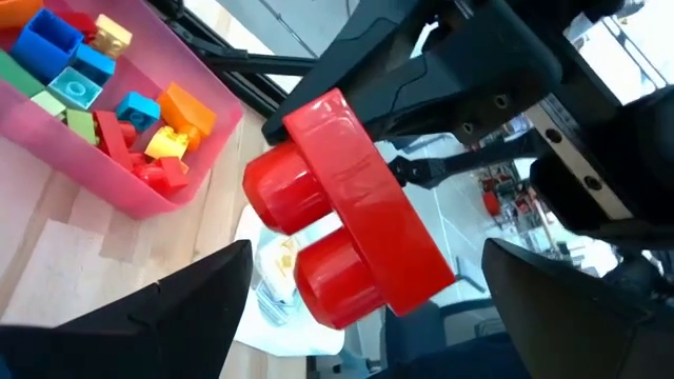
(1) The pink bin at (x=158, y=62) gets reached by a sideways scan starting at the image centre if the scan goes which way, right or left?
Solution: Left.
(2) With pixel x increasing to the right, is the image centre's x minus the blue brick at (x=47, y=42)'s x-coordinate positive or negative?
Solution: Positive.
(3) To slip past the blue brick at (x=47, y=42) without contact, should the gripper travel along the left or right part of the frame?
Solution: Right.
(4) If this photo were cut into a left photo and a right photo, which one, left or right, would the pink bin at (x=158, y=62) mostly be missing from?
Solution: Right.
